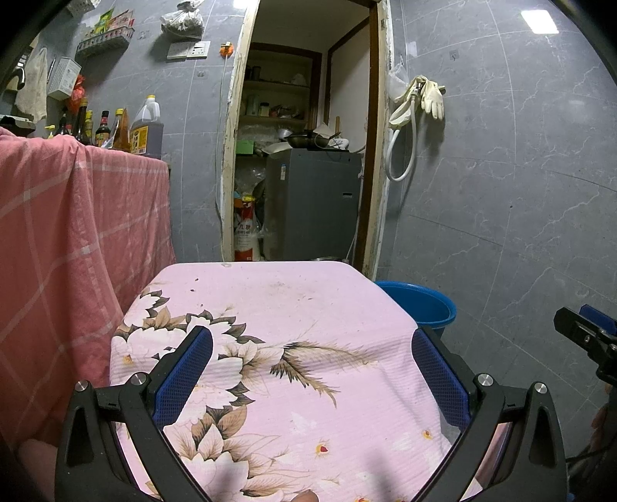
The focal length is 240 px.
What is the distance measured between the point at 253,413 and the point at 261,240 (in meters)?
1.79

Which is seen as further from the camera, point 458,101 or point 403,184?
point 403,184

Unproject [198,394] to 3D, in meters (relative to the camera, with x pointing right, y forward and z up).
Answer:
(-0.116, 0.197, -0.140)

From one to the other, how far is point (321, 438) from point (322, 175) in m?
1.36

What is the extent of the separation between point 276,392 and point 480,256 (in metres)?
0.85

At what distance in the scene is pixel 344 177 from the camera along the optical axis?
1.42 metres

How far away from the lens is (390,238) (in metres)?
1.19

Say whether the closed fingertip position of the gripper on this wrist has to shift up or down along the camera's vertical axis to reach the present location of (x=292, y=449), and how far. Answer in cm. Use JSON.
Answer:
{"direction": "down", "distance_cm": 12.4}

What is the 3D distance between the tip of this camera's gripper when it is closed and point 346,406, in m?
0.14

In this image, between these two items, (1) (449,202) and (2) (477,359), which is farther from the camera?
(1) (449,202)

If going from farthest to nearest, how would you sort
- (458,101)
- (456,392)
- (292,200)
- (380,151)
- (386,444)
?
(292,200), (380,151), (458,101), (386,444), (456,392)

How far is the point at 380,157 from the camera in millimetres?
1046

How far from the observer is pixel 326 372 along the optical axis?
253 millimetres

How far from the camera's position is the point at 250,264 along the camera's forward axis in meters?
0.53

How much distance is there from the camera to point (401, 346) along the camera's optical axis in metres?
0.29

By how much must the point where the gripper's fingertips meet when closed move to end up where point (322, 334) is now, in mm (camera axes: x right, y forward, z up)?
(18, 169, -63)

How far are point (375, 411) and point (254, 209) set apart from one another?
184.0 cm

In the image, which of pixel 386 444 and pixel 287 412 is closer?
pixel 386 444

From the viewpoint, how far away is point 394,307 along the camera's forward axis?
0.38 metres

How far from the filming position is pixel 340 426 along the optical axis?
0.580 feet

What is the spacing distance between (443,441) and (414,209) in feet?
3.47

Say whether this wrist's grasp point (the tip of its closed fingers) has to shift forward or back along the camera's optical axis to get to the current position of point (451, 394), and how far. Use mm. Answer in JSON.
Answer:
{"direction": "back", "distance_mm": 68}

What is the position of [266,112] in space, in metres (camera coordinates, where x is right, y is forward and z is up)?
(-0.406, 1.891, 1.392)

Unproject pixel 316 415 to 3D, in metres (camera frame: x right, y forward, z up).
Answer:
(0.006, 0.189, -0.147)

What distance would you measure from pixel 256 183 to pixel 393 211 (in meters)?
1.31

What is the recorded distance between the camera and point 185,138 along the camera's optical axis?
2.333 feet

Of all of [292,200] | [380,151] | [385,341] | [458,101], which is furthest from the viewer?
[292,200]
